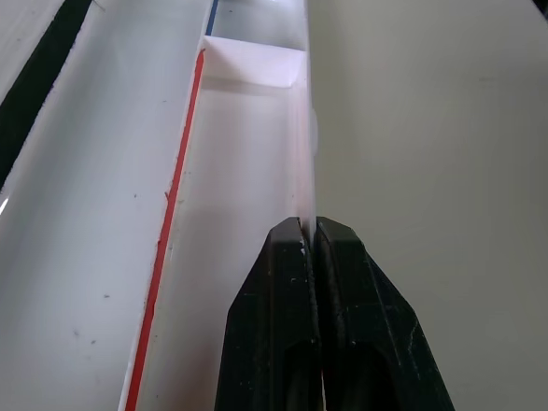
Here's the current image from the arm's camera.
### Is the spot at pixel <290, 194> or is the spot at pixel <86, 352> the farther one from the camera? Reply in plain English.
Probably the spot at pixel <290, 194>.

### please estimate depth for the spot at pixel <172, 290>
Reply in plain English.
9.0 cm, roughly.

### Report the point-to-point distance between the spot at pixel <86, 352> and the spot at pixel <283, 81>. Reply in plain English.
roughly 11.6 cm

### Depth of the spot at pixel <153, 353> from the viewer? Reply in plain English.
It's about 8.1 cm away.

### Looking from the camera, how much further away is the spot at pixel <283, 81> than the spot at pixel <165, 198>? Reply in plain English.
The spot at pixel <283, 81> is 4.6 cm farther back.

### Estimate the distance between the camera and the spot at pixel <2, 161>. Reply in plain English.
Roughly 9.8 cm from the viewpoint.

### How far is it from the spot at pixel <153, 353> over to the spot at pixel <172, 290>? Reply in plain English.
About 1.5 cm apart.

